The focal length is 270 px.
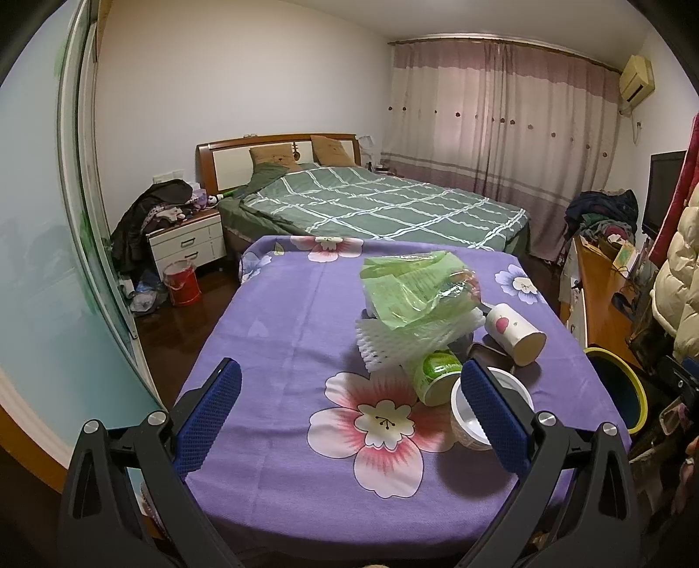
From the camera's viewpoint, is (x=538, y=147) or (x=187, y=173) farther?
(x=538, y=147)

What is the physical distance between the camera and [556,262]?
2.280 metres

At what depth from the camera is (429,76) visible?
2.479 meters

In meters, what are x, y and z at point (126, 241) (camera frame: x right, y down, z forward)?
(-1.504, -0.317, 1.360)

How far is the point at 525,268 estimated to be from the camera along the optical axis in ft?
7.513

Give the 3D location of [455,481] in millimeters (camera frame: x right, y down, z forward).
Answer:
(104, 186, 193)

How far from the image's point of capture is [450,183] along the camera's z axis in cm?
293.9

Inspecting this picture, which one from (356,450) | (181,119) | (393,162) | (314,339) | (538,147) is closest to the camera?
(356,450)

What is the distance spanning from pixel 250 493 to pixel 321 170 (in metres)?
2.472

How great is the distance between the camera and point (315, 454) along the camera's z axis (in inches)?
8.80

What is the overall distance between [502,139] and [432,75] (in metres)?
1.206

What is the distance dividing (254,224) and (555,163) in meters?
2.949

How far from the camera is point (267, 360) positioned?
32.9 centimetres

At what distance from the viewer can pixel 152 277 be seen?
60.62 inches

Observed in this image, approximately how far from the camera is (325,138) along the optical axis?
2.520 m

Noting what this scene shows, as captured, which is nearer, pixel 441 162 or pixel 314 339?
pixel 314 339

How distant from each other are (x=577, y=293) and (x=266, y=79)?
9.669ft
